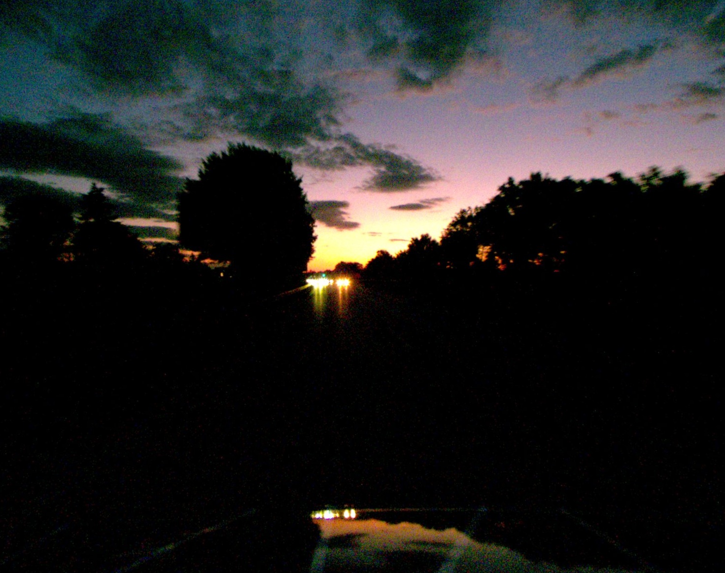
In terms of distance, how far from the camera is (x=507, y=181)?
5255 cm

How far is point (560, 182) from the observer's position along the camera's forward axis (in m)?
42.6

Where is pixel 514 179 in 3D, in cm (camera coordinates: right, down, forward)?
(1709, -1206, 5155)

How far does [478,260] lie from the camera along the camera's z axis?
203 feet

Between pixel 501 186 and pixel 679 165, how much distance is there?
23.0 m

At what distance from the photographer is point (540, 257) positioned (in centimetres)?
4818

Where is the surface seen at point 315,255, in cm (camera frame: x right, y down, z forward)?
(-699, -468, 6670)

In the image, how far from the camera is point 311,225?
172 feet

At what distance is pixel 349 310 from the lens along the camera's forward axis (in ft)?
70.4

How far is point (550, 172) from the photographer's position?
51980mm

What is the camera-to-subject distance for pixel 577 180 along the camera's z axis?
42.0 meters

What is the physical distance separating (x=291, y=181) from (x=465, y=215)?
35359 mm

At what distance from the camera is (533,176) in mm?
50027

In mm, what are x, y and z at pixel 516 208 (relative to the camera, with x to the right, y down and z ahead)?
(16578, -8497, 49334)
